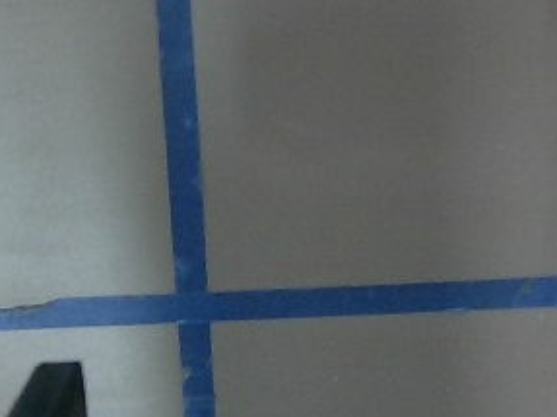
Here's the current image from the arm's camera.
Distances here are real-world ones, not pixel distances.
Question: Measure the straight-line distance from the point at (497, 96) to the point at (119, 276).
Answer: 4.9 inches.

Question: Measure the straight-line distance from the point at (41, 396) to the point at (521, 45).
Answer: 6.8 inches.

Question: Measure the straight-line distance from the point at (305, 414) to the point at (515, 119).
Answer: 4.5 inches.

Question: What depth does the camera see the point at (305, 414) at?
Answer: 11.5 inches.

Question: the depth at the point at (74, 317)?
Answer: 11.1 inches.

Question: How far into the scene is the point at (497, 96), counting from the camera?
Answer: 10.1 inches.

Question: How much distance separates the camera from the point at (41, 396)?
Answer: 5.2 inches.

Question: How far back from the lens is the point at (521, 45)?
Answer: 9.9 inches.

